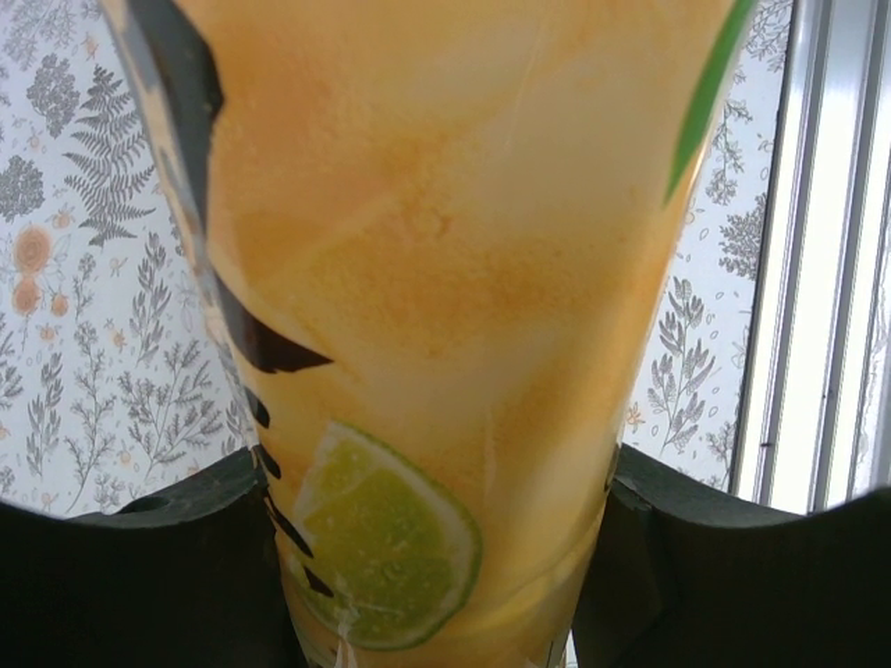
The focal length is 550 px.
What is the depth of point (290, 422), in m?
0.067
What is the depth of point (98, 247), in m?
0.459
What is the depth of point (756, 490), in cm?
33.2
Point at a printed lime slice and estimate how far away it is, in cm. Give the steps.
Location: (391, 569)
Edge pixels: (295, 507), (468, 594)
Span in the image = √((468 - 295)² + (594 - 507)²) = 194 px
Real span ≈ 2.7 cm
Depth = focal length × real span / span in the image = 550 × 2.7 / 194 = 7.7 cm
